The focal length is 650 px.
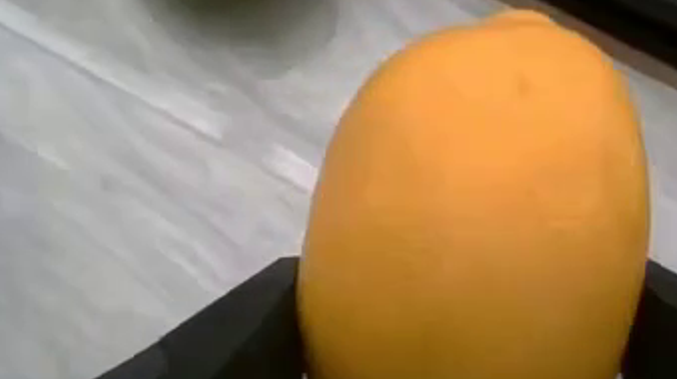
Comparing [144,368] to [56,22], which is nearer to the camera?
[144,368]

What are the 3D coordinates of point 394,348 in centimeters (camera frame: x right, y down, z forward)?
(0.7, 2.0, 8.3)

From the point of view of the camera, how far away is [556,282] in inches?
3.17

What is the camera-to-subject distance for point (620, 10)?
0.141 m

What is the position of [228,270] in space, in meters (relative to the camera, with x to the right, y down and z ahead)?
(-0.023, 0.017, 0.142)

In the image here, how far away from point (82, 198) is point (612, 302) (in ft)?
0.380

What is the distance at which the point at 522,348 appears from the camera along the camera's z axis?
8.0 centimetres

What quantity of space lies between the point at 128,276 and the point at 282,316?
0.066 m

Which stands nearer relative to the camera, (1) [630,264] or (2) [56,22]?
(1) [630,264]

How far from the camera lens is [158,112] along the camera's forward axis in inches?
6.03

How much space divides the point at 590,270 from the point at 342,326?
0.034 meters

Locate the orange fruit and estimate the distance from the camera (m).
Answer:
(474, 242), 0.080 m

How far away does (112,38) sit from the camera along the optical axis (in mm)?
160

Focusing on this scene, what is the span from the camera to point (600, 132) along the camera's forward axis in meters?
0.086

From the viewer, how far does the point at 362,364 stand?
86 mm

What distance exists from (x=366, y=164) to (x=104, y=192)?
0.082 m

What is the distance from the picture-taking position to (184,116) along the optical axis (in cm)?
15.2

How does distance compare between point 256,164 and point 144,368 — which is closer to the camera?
point 144,368
